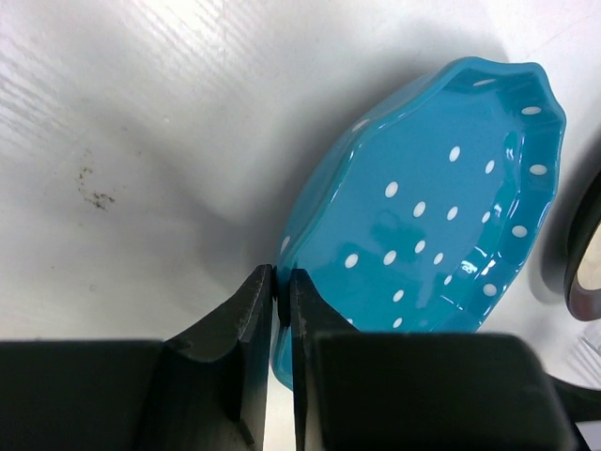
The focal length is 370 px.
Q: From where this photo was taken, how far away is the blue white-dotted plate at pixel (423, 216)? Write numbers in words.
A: seven inches
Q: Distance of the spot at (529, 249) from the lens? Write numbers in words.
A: nine inches
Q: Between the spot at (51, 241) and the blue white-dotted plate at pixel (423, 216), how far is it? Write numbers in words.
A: six inches
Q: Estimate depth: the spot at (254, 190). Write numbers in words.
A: six inches
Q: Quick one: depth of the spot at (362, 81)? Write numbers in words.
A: six inches
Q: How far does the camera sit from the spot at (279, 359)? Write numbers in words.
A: six inches
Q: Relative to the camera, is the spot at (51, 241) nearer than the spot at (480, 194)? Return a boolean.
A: true
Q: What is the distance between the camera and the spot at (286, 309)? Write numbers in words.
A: five inches
